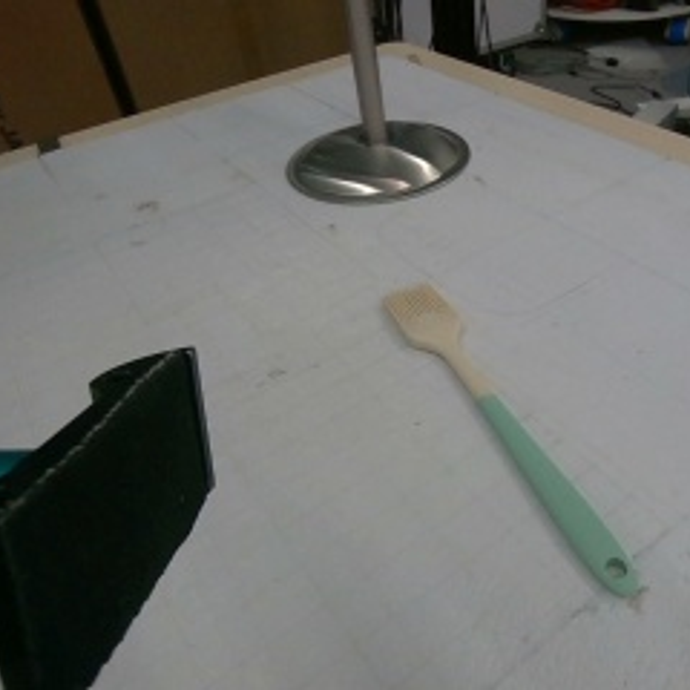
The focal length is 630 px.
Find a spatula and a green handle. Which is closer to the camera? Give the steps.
Spatula: at (421, 311), depth ~ 34.2 cm
Green handle: at (605, 556), depth ~ 22.8 cm
Depths: 22.8 < 34.2
Answer: green handle
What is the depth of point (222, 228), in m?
0.442
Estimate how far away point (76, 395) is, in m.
0.322
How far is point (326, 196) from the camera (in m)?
0.462
